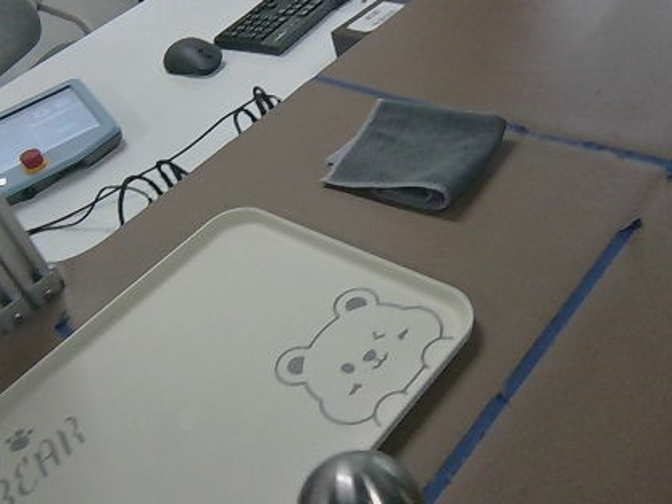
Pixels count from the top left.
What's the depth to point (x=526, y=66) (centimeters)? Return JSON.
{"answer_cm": 66.1}
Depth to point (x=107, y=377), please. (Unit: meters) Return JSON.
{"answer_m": 0.542}
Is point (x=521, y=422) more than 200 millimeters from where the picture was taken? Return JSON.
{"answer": true}
